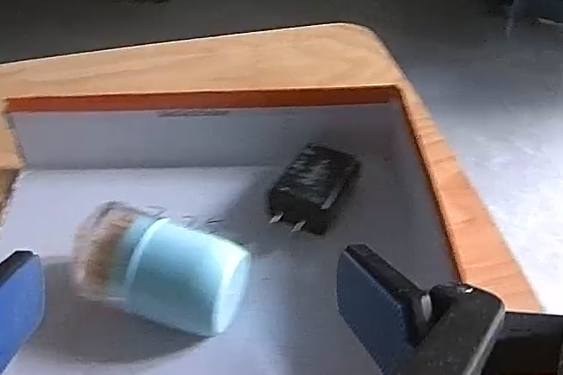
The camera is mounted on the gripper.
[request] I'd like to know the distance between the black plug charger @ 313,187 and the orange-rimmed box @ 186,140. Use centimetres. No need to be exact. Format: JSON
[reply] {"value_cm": 8}
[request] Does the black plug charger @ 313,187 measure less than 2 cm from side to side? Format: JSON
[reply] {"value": false}
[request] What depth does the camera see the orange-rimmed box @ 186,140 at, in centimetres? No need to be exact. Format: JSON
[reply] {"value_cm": 36}
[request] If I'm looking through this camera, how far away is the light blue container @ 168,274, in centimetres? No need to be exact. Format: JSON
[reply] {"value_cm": 26}
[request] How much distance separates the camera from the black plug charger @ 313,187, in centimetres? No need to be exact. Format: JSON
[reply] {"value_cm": 32}
